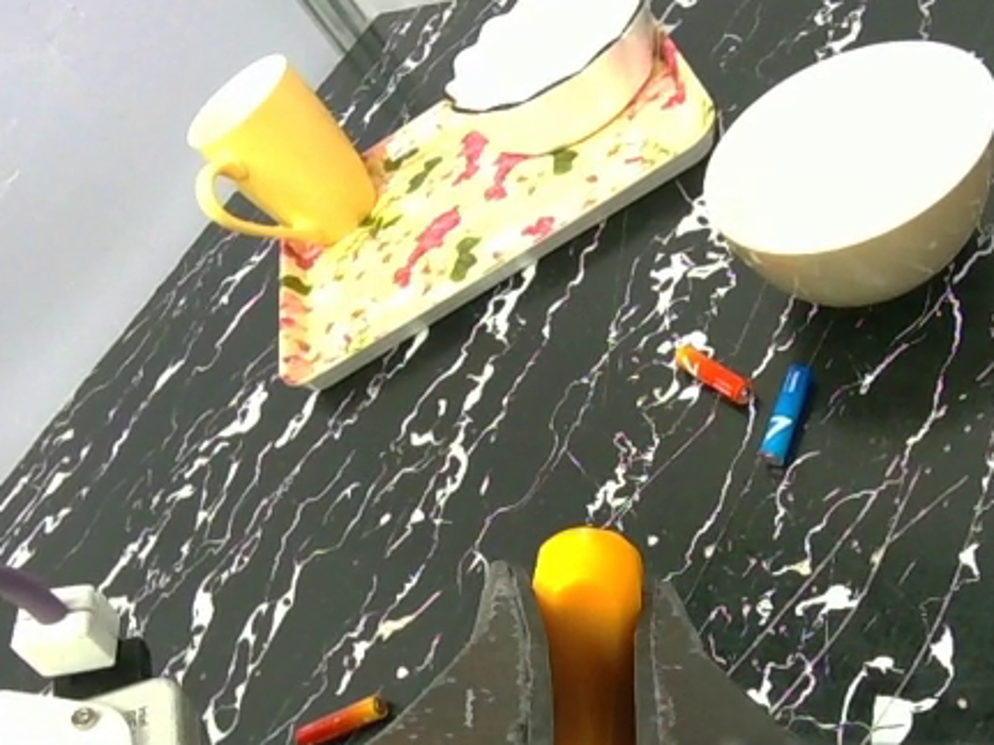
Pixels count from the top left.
### If I drag the blue battery at <789, 404> straight toward the yellow cup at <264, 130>, which way does it move in the image, right or left?
A: right
B: left
B

### Which half, bottom or top, does the cream bowl at <847, 181> occupy after the frame is given a three-quarter turn clockwise?
A: bottom
B: top
B

### Subtracting the camera distance of the blue battery at <789, 404> from that of the yellow cup, is the result positive or negative?
A: negative
B: positive
B

### Which way should the camera turn, left or right, for the yellow cup to leave the frame before whatever is at the centre of the current view does?
A: left
B: right
B

